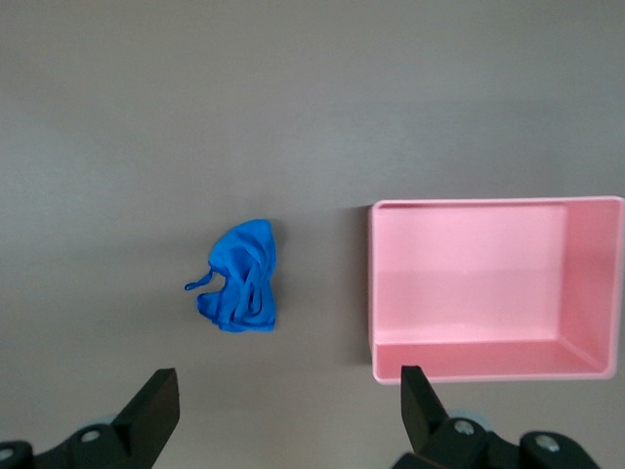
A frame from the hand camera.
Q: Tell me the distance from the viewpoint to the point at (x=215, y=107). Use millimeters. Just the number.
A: 549
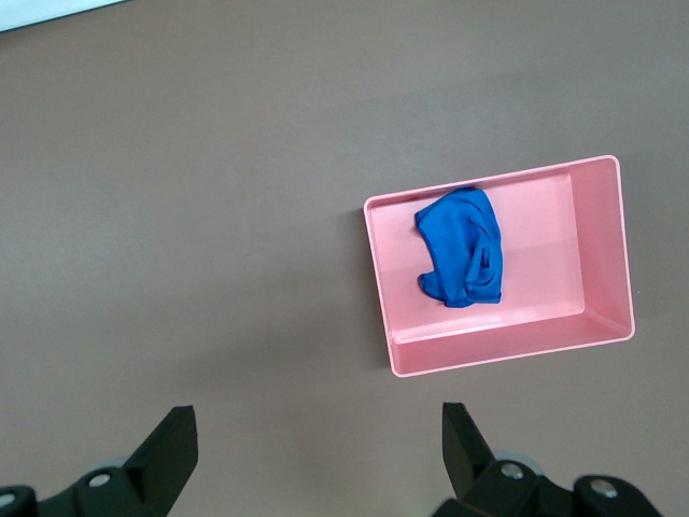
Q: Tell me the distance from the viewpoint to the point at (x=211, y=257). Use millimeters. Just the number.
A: 640
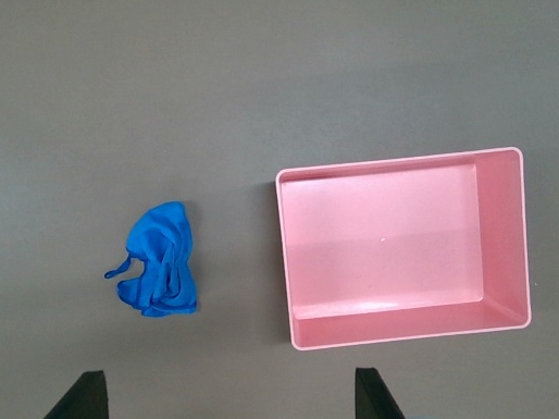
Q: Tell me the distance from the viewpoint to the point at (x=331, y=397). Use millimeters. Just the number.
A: 662
